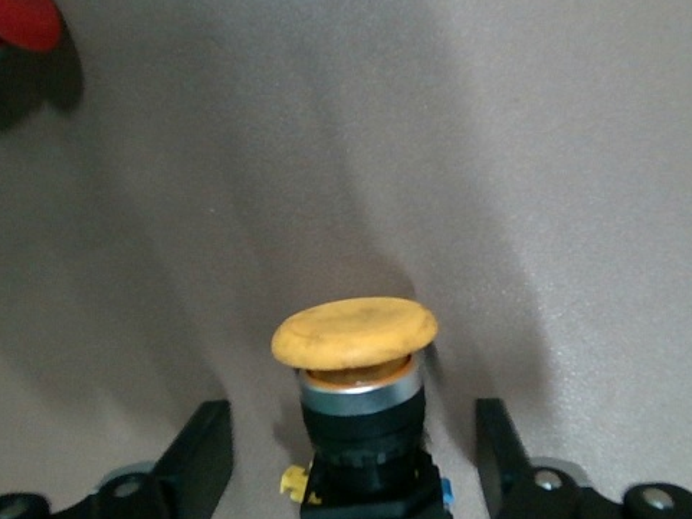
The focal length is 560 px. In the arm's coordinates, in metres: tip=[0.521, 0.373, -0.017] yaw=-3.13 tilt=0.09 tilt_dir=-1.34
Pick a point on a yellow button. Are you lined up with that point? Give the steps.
Yellow button: pixel (356, 411)
Spot straight below the gripper: (352, 420)
Offset right in the picture ≈ 0.004 m
Offset up in the picture ≈ 0.019 m
Picture right, in the arm's axes = (cos(yaw), sin(yaw)) = (cos(-3.13), sin(-3.13)) = (-1.000, -0.012)
Picture up, in the arm's axes = (-sin(yaw), cos(yaw)) = (0.012, -1.000)
Move = offset right × picture right + offset up × picture up = 0.004 × (-1.000, -0.012) + 0.019 × (0.012, -1.000) = (-0.004, -0.019) m
Goal = tip + move = (0.521, 0.373) + (-0.004, -0.019) = (0.517, 0.354) m
Distance to move = √((-0.004)² + (-0.019)²) = 0.019 m
Lined up (within 0.02 m)? 0.019 < 0.02, so yes
